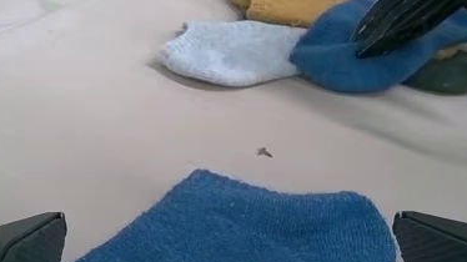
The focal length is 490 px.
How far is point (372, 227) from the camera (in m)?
0.193
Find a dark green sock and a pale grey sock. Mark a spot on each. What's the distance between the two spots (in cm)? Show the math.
Dark green sock: pixel (461, 74), depth ≈ 32.0 cm
Pale grey sock: pixel (225, 53), depth ≈ 31.2 cm
Difference in the image plane ≈ 15.6 cm
Depth difference = 32.0 - 31.2 = 0.8 cm
Straight-line distance = √(difference in the image plane² + depth difference²) = √(15.6² + 0.8²) = 15.6 cm
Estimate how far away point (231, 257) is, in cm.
18.0
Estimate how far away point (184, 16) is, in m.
0.366
